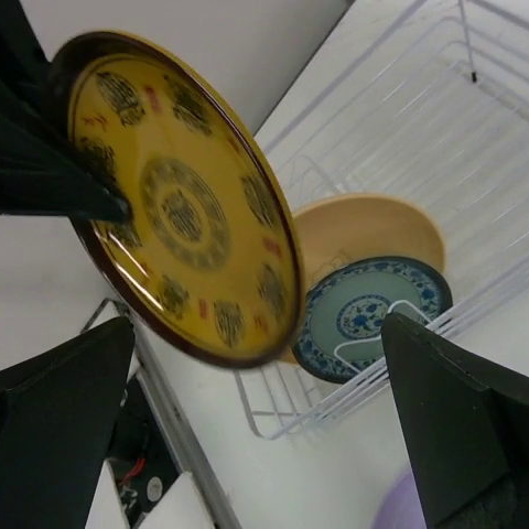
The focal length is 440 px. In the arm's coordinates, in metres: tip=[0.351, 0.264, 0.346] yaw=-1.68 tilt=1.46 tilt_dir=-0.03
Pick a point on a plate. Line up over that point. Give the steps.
Plate: pixel (182, 198)
Going straight down, the gripper lands at: (487, 450)
Gap right in the image ≈ -0.032 m
Gap up in the image ≈ 0.064 m
Image right, in the arm's axes = (cos(yaw), sin(yaw)) = (cos(-1.68), sin(-1.68)) = (-0.109, -0.994)
Image up, in the arm's axes = (-sin(yaw), cos(yaw)) = (0.994, -0.109)
Move = gap right * image right + gap up * image up = -0.032 * (-0.109, -0.994) + 0.064 * (0.994, -0.109) = (0.067, 0.025) m
Target = tip + move = (0.351, 0.264) + (0.067, 0.025) = (0.418, 0.289) m
Length of the move = sqrt(0.067^2 + 0.025^2) = 0.072 m
Already lined up (within 0.02 m)? 0.072 >= 0.02, so no
